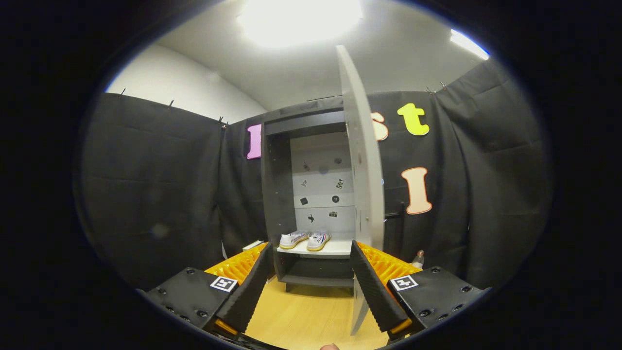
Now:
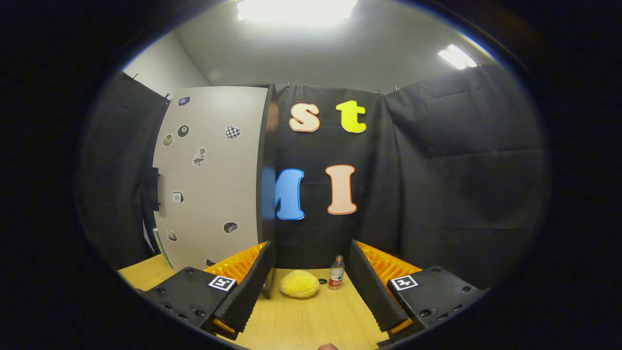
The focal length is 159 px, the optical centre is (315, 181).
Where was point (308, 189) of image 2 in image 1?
[389, 193]
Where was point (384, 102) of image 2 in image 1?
[437, 100]
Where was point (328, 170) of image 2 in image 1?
[404, 174]
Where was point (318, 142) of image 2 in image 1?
[390, 148]
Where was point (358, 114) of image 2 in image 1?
[419, 116]
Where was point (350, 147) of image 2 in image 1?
[418, 149]
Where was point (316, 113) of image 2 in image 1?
[381, 121]
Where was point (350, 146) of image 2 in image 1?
[418, 149]
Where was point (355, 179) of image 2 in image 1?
[428, 180]
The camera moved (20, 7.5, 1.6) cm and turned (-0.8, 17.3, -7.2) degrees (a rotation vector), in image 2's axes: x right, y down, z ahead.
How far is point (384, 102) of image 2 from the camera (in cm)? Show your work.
In image 1: (437, 100)
Lens distortion: too large to triangulate
Estimated depth ≈ 106.7 cm
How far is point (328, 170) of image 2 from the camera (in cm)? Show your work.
In image 1: (404, 174)
Lens distortion: too large to triangulate
Estimated depth ≈ 102.3 cm
